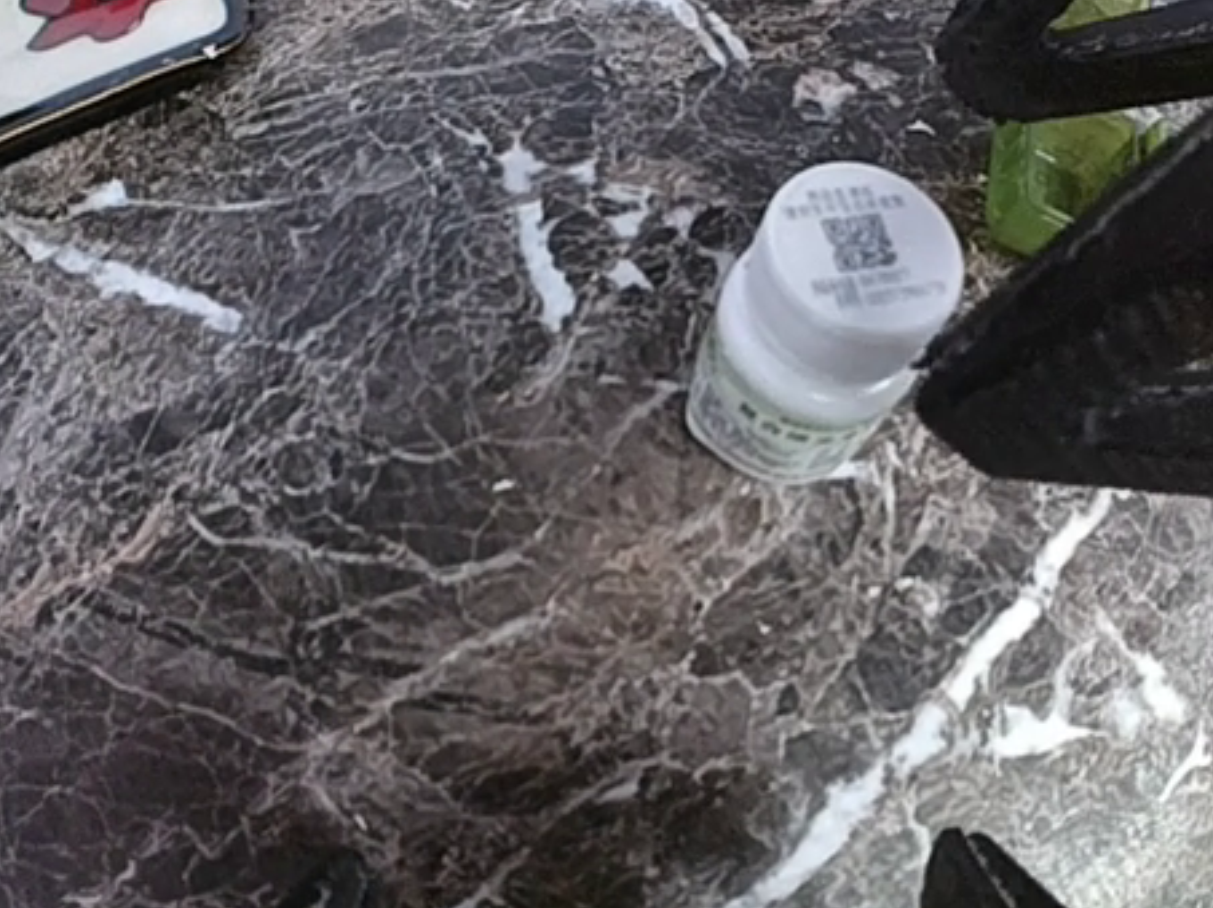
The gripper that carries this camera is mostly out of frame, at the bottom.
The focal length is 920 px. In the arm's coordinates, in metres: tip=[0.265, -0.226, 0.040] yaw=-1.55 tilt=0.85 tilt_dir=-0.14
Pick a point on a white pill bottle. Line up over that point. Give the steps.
White pill bottle: pixel (844, 282)
Where the gripper would land: (625, 871)
Gap right in the picture ≈ 0.019 m
Gap up in the picture ≈ 0.067 m
Picture right, in the arm's axes = (cos(yaw), sin(yaw)) = (cos(-1.55), sin(-1.55)) = (0.021, -1.000)
Picture up, in the arm's axes = (-sin(yaw), cos(yaw)) = (1.000, 0.021)
Move = gap right · picture right + gap up · picture up = 0.019 · (0.021, -1.000) + 0.067 · (1.000, 0.021) = (0.067, -0.018) m
New position = tip + move = (0.265, -0.226) + (0.067, -0.018) = (0.332, -0.244) m
Distance to move = √(0.067² + (-0.018)²) = 0.069 m
Lined up to begin with (within 0.02 m)? 0.069 ≥ 0.02, so no
